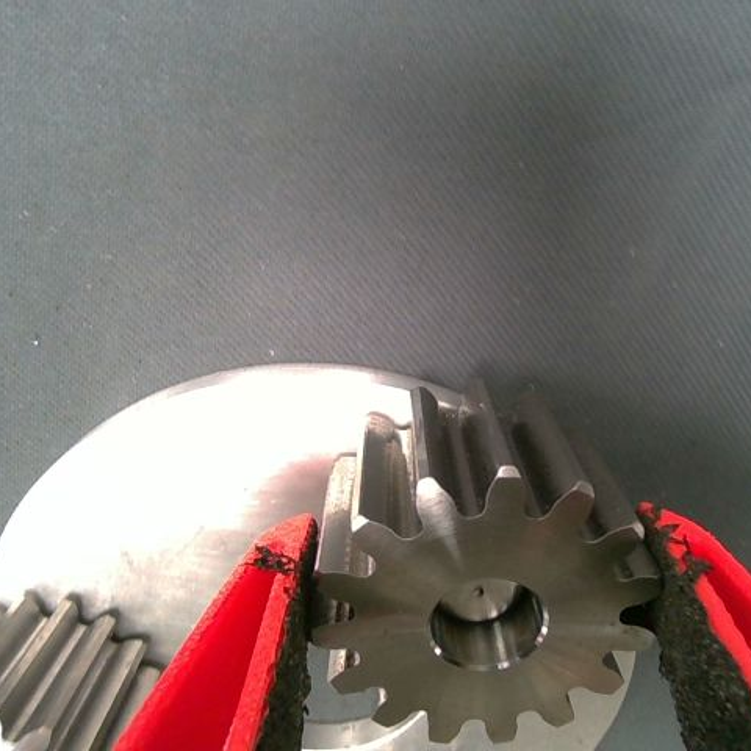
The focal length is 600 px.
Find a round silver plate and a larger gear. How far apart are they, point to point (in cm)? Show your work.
Round silver plate: at (140, 523), depth ≈ 11.2 cm
Larger gear: at (490, 578), depth ≈ 7.8 cm
Gap in the image plane ≈ 6.2 cm
Depth gap = 11.2 − 7.8 = 3.4 cm
Straight-line distance = √(gap in the image plane² + depth gap²) = √(6.2² + 3.4²) = 7.1 cm
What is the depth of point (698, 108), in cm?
10.2
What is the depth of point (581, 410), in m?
0.116
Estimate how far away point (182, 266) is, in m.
0.103
